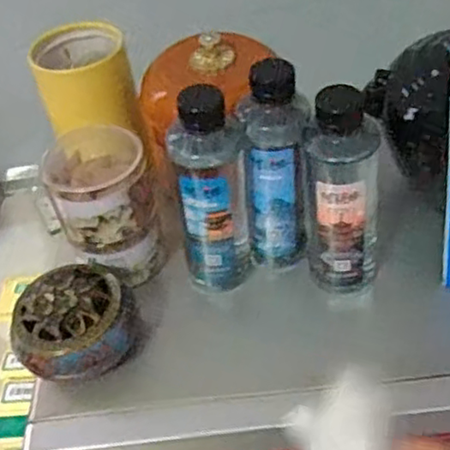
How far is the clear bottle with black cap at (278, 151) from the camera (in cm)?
50.4
